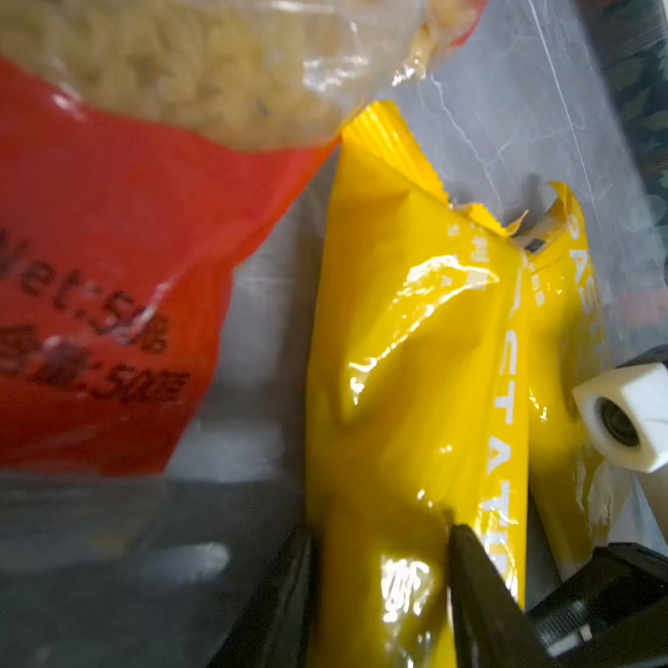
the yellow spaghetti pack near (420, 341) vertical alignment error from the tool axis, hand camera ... up 2 inches
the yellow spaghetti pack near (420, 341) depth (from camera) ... 4 inches
